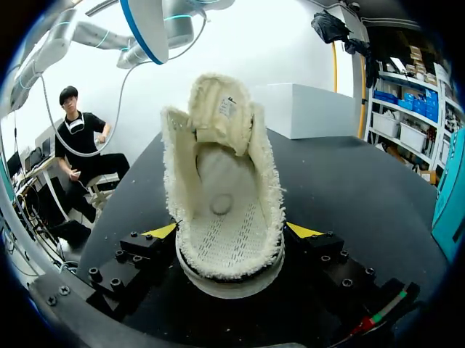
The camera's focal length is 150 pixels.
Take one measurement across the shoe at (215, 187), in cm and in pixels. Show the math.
True span ≈ 7.3 cm
Opposite edges: (167, 197), (278, 175)
Apparent span = √((278 − 167)² + (197 − 175)²) = 113 px
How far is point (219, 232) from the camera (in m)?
0.11
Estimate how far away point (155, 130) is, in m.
1.42
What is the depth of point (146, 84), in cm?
115.2
